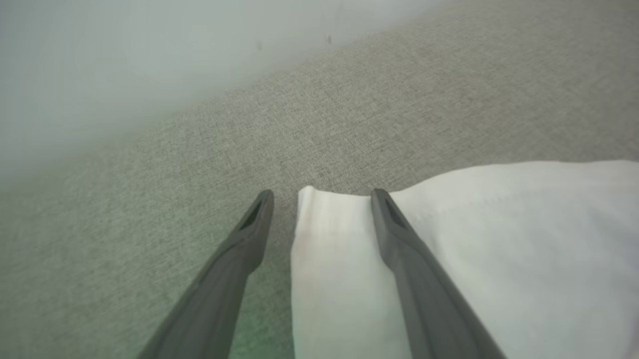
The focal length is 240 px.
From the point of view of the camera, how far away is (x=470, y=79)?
14.5 cm

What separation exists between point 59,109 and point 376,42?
0.29 meters

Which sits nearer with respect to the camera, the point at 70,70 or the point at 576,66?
the point at 576,66

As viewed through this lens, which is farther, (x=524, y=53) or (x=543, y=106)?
(x=524, y=53)

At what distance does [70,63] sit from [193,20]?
0.376ft

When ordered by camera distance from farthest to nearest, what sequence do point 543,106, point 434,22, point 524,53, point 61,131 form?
point 61,131 → point 434,22 → point 524,53 → point 543,106

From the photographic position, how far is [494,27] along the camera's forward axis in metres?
0.17

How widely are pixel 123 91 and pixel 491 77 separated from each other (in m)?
0.30

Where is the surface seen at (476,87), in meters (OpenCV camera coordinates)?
(0.093, -0.061, 0.140)

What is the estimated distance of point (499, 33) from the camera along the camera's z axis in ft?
0.54

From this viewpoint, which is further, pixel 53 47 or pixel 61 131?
pixel 61 131

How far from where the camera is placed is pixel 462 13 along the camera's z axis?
0.18 metres

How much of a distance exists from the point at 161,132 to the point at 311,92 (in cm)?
8.7

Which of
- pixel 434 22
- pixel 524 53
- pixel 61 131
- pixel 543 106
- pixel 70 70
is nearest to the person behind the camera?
pixel 543 106

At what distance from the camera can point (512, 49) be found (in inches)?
6.15

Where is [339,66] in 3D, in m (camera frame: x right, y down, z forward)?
(0.013, -0.081, 0.156)

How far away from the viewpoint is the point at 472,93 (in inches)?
5.40

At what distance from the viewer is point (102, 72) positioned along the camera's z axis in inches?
8.36

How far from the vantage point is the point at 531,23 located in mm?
171

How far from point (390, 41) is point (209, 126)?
0.445 ft

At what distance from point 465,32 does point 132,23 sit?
10.66 inches

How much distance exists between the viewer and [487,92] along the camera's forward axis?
0.14m

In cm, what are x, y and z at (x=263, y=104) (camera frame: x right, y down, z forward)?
(-3.2, -5.0, 14.0)
